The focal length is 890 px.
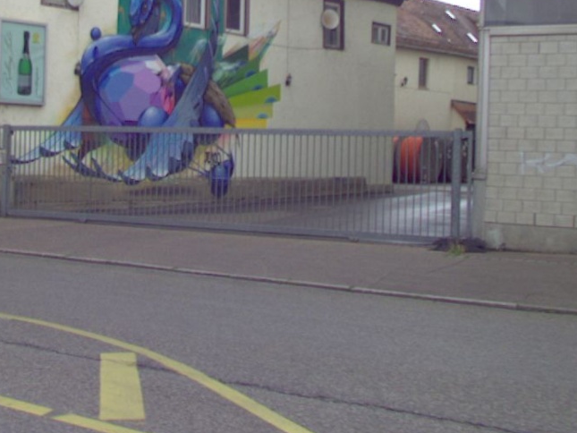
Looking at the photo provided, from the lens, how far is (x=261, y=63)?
25.4m

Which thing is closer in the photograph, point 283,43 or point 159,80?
point 159,80

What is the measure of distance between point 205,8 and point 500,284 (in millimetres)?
14161

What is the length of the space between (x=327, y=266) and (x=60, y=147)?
9.12m

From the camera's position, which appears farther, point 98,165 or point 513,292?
point 98,165

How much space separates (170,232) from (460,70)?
36814mm

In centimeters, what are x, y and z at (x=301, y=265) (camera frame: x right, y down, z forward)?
(15, 71, 1399)

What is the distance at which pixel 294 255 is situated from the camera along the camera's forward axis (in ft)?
49.4

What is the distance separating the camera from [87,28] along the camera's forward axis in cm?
2084

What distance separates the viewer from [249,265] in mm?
13606

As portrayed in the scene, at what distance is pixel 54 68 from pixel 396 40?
45.4 ft

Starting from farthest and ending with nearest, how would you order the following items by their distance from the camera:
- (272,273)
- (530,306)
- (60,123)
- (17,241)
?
1. (60,123)
2. (17,241)
3. (272,273)
4. (530,306)

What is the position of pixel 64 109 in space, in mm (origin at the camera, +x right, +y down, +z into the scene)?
(-5282, -2442, 20507)

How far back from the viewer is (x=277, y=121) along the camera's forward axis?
2611 centimetres

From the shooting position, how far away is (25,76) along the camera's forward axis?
19548 mm

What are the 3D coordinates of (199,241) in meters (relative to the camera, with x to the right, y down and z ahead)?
(-1.70, 0.45, 16.70)

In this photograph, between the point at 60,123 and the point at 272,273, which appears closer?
the point at 272,273

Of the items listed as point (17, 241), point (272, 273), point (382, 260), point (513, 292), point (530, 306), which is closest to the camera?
point (530, 306)

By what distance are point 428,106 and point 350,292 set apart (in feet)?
128

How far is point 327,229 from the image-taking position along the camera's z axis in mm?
16544

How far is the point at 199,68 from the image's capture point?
77.6 ft

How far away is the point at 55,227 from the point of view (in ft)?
61.1

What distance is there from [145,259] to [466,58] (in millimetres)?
40114
